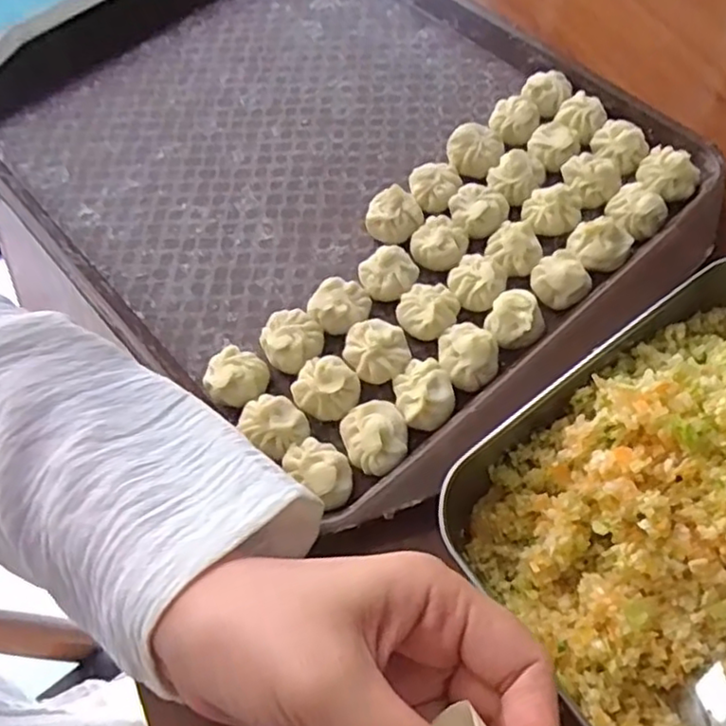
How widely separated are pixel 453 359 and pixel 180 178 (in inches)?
8.38

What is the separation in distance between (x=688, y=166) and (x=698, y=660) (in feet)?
0.81

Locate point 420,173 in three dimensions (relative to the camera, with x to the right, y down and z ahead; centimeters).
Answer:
(3.2, -10.4, 36.6)

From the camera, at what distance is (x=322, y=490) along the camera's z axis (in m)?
0.28

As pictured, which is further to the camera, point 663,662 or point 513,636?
point 663,662

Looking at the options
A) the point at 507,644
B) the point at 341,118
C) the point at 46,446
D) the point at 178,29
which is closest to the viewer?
the point at 507,644

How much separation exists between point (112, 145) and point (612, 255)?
1.030ft

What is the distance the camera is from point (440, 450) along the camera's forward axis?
275 mm

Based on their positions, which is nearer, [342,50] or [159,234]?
[159,234]

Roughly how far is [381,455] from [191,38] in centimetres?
34.9

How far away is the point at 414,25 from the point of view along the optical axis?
1.502 ft

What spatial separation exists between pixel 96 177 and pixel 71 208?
2.5 centimetres

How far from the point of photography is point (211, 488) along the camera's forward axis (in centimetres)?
25.0

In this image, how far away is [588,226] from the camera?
332 millimetres

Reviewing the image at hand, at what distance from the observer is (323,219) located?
379 mm

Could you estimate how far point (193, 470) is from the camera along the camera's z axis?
10.19 inches

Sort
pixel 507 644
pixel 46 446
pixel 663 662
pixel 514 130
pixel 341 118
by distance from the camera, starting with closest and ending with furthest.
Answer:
pixel 507 644
pixel 663 662
pixel 46 446
pixel 514 130
pixel 341 118

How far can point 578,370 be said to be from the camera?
0.27 m

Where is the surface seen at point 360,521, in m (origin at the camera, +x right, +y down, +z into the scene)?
(0.000, 0.066, 0.275)

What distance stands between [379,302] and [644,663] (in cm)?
20.0

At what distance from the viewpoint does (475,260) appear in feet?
1.10

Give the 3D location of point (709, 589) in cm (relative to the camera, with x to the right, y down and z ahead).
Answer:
(12.1, 7.9, 22.1)
